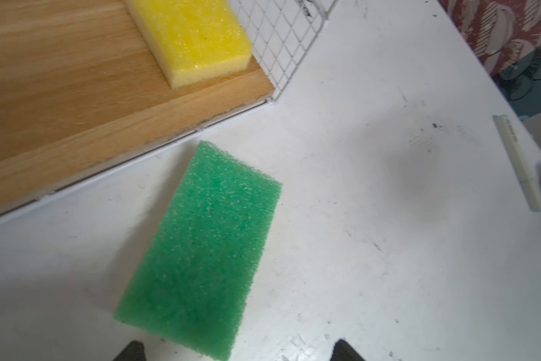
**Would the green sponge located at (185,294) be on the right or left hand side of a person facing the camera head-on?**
right

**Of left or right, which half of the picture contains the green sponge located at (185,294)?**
left

